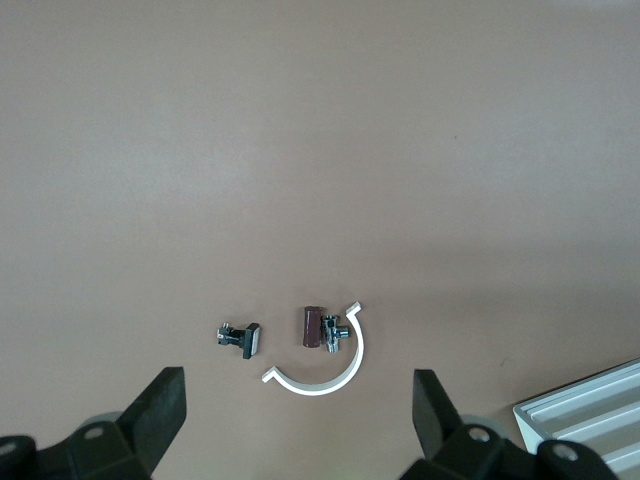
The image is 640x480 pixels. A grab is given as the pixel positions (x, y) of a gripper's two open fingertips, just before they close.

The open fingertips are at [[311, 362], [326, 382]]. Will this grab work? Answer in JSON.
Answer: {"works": false, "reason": "finger_hits_object"}

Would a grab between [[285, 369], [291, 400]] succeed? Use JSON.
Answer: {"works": false, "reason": "off_balance"}

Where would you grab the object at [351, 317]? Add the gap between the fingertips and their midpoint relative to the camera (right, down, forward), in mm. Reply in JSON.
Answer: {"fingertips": [[337, 361], [341, 393]], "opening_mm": 55, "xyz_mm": [27, 220, 637]}

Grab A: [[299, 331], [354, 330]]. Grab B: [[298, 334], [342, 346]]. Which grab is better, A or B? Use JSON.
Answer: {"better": "B", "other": "blocked"}

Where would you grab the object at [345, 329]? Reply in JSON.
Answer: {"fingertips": [[317, 350], [331, 307]]}

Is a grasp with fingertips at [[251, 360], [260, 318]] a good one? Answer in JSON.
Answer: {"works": true}

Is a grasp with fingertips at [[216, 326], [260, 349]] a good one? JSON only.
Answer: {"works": true}

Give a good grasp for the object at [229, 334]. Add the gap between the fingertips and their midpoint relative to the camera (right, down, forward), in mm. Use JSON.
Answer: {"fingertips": [[213, 339], [264, 339]], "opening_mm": 83, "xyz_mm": [-135, 153, 624]}

